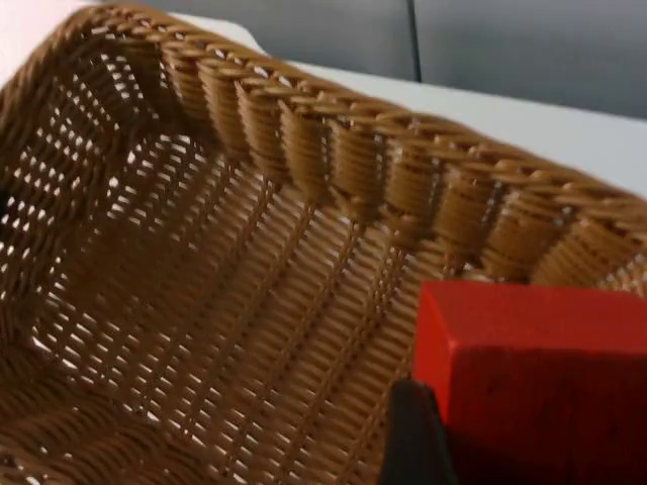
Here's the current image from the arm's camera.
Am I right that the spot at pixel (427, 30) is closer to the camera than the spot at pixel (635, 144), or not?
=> nope
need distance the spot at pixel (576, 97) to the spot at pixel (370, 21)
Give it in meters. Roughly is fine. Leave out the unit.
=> 0.19
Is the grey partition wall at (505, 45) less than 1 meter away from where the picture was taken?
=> yep
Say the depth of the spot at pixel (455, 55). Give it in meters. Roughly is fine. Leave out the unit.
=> 0.54
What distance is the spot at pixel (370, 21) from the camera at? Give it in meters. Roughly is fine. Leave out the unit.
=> 0.54
